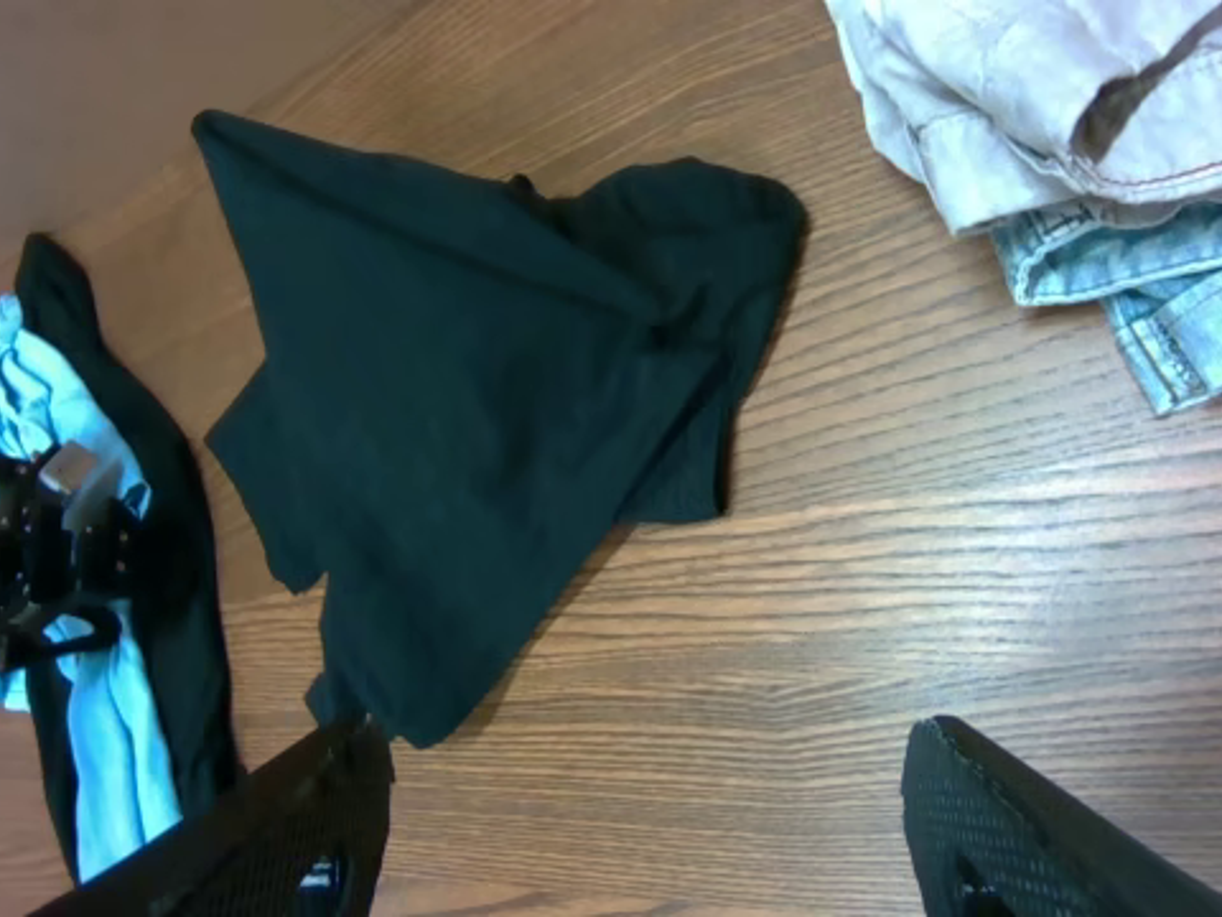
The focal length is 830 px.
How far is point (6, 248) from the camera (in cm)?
78.7
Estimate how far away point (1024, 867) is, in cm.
6.7
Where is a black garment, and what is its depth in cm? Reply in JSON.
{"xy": [518, 334], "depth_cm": 40.8}
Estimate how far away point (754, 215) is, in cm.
37.8
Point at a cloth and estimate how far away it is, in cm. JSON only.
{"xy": [21, 408], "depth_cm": 68.8}
